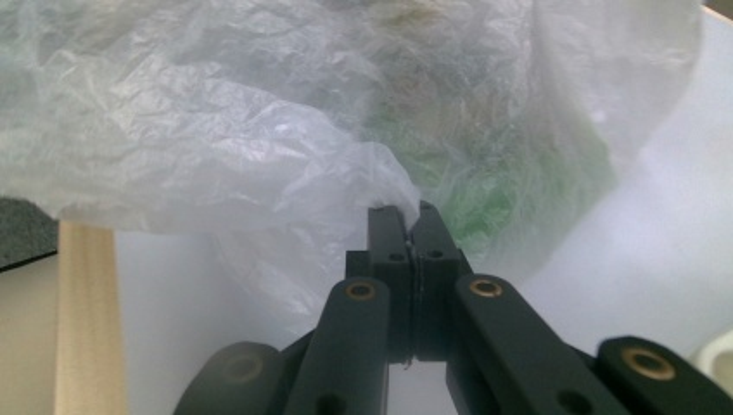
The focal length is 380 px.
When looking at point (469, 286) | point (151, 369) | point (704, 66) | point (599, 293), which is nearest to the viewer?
point (469, 286)

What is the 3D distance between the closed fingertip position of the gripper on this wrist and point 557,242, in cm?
12.0

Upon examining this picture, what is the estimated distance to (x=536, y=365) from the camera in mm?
51

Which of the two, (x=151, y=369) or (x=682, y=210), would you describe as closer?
(x=151, y=369)

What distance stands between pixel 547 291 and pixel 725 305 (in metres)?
0.08

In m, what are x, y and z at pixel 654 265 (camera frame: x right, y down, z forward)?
(0.142, 0.029, 0.184)

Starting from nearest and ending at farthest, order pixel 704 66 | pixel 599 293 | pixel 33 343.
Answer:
pixel 599 293
pixel 33 343
pixel 704 66

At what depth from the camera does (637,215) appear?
0.20m

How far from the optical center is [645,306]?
17.1 centimetres

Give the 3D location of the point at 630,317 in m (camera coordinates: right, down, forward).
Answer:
(0.120, 0.050, 0.169)

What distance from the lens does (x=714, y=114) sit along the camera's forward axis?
10.05 inches

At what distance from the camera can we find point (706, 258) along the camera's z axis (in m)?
0.19

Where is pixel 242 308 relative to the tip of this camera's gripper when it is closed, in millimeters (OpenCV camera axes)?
(-64, 39, 57)

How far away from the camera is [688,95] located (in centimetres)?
26.6

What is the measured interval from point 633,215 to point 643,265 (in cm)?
3.1

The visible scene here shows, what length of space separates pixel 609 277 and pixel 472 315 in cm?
15.3

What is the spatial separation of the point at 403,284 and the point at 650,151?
0.23m

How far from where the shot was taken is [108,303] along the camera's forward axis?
18.7 centimetres

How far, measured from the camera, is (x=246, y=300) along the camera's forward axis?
172 mm

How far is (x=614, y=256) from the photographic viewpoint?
186mm

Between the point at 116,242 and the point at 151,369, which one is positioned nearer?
the point at 151,369

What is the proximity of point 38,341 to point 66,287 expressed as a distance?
0.10 meters

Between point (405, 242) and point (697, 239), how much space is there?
0.632 ft

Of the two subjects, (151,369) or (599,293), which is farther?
(599,293)

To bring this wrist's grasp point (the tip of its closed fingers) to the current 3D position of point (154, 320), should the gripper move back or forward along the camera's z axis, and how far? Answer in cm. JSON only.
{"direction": "forward", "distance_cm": 5.3}

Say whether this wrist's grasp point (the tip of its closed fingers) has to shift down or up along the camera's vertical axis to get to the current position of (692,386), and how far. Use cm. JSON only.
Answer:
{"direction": "down", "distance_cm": 1.7}

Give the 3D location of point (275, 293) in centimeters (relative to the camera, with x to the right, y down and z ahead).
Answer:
(-4.0, 3.9, 16.8)
